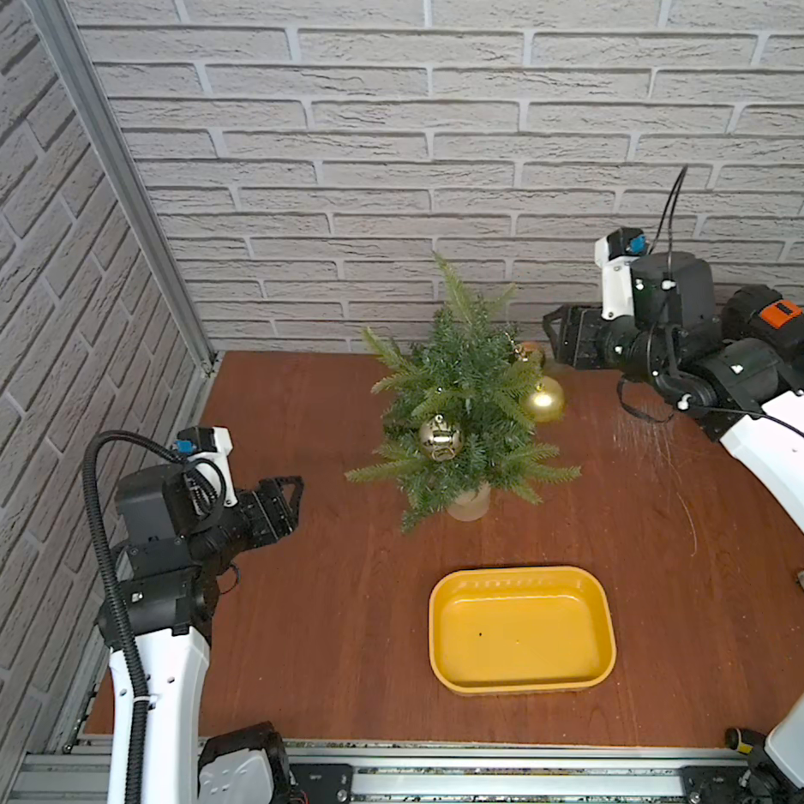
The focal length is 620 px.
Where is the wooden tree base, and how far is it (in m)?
(471, 505), 0.978 m
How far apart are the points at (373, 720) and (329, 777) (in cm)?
8.4
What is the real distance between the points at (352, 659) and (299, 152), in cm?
75.4
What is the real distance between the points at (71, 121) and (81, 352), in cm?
31.7
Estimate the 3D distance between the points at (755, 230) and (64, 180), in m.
1.061
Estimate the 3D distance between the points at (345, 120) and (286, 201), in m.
0.178
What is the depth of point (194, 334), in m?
1.193
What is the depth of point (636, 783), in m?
0.782
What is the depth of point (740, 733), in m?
0.784
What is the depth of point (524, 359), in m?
0.766
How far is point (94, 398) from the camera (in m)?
0.907
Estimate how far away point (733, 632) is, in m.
0.896
